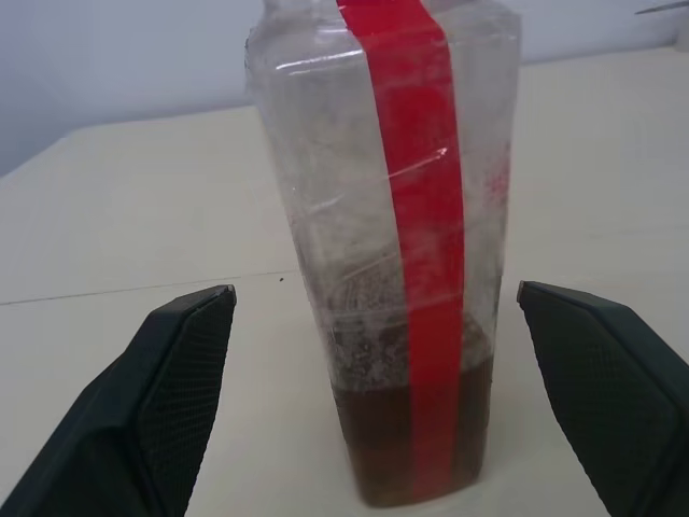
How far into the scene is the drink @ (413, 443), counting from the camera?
Somewhere near 11.7 cm.
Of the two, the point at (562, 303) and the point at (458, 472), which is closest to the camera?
Closer: the point at (562, 303)
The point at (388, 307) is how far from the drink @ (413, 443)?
Roughly 4.8 cm in a straight line.
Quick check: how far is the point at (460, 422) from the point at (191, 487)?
Estimated: 7.3 cm.
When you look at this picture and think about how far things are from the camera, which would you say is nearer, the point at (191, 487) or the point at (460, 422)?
I'd say the point at (191, 487).
